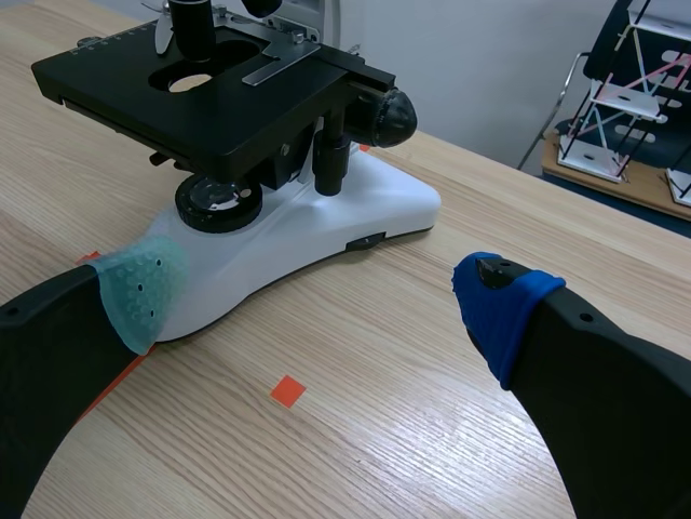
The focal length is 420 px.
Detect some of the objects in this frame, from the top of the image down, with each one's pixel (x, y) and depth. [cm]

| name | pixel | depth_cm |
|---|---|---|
| chair | [667, 140] | 114.1 |
| red tape square | [288, 390] | 31.4 |

